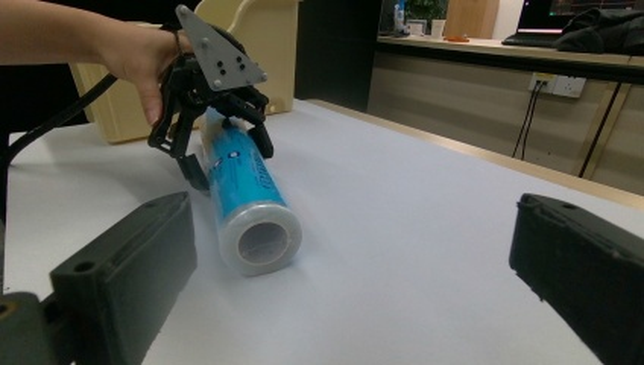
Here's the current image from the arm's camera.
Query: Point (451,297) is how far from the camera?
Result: approximately 227 mm
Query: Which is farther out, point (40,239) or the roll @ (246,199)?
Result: point (40,239)
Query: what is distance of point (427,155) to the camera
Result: approximately 454 mm
